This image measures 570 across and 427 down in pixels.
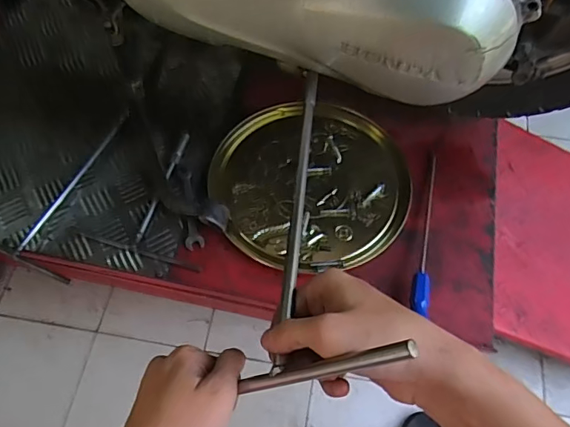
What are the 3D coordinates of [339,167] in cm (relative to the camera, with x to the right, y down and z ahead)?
(7.4, -6.3, 66.8)

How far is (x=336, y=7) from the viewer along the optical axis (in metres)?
0.39

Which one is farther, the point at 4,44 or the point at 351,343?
the point at 4,44

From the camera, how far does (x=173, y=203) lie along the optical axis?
614 mm

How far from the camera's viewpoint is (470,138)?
2.291ft

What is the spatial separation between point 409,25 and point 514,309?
54.8 centimetres

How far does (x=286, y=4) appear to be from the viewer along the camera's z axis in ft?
1.32

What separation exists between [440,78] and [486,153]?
0.32 m

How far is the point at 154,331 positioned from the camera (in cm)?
89.0

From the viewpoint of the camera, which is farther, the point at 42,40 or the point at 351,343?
the point at 42,40

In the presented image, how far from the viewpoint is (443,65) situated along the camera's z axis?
402mm

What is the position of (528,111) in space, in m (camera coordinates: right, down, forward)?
(0.308, -0.129, 0.618)

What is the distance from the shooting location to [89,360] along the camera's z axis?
0.87 m

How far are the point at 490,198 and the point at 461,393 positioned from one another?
436 mm

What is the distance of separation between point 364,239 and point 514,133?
468 millimetres

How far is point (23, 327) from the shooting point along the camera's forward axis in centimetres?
89.5

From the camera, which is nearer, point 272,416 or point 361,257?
point 361,257

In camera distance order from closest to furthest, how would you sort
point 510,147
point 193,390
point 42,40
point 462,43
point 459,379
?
point 459,379
point 193,390
point 462,43
point 42,40
point 510,147

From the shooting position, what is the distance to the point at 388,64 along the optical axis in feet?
1.35

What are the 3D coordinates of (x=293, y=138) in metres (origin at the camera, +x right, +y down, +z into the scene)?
(0.011, -0.103, 0.680)

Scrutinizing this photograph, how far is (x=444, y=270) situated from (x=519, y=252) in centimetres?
29.2

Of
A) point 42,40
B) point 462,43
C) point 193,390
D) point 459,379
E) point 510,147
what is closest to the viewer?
point 459,379

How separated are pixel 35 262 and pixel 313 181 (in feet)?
1.19
